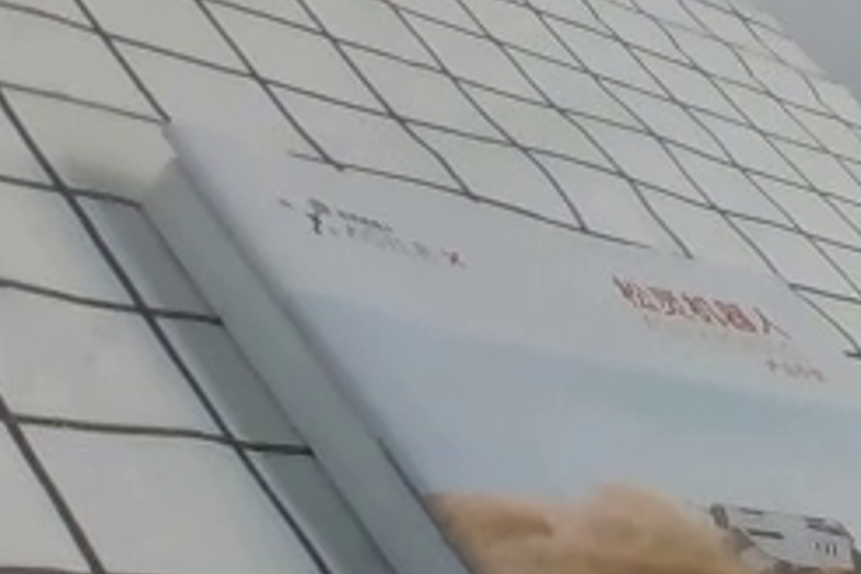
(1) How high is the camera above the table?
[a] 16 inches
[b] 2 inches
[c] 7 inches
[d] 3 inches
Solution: c
